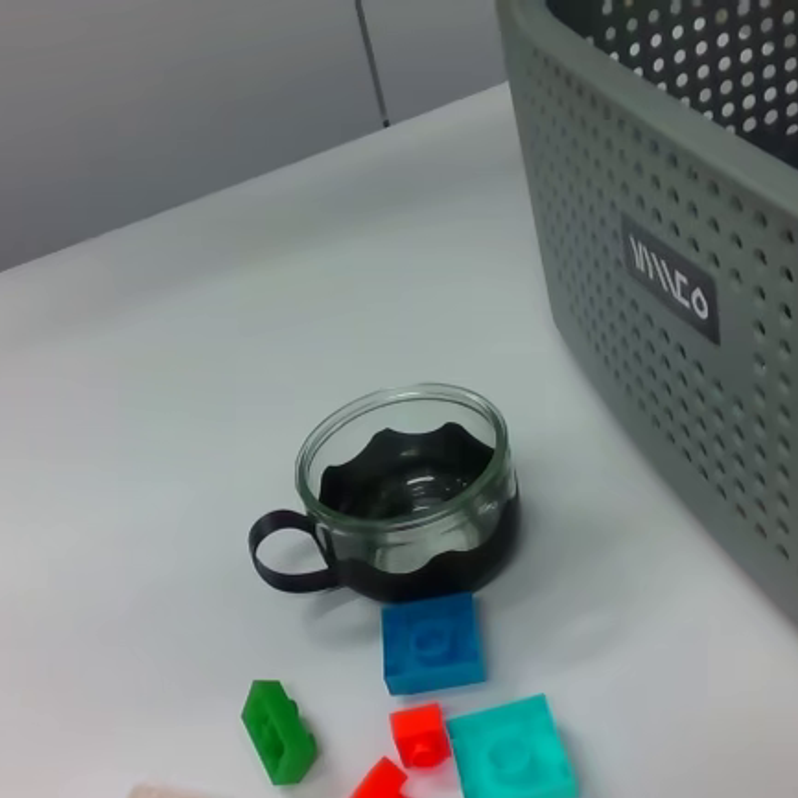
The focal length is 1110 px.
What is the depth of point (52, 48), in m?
0.735
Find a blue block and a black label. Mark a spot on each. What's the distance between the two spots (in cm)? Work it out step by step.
Blue block: at (430, 636), depth ≈ 36.7 cm
Black label: at (682, 286), depth ≈ 31.8 cm
Difference in the image plane ≈ 12.8 cm
Depth difference = 36.7 - 31.8 = 4.9 cm
Straight-line distance = √(difference in the image plane² + depth difference²) = √(12.8² + 4.9²) = 13.7 cm
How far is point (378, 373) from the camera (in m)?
0.505
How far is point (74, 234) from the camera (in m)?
0.810
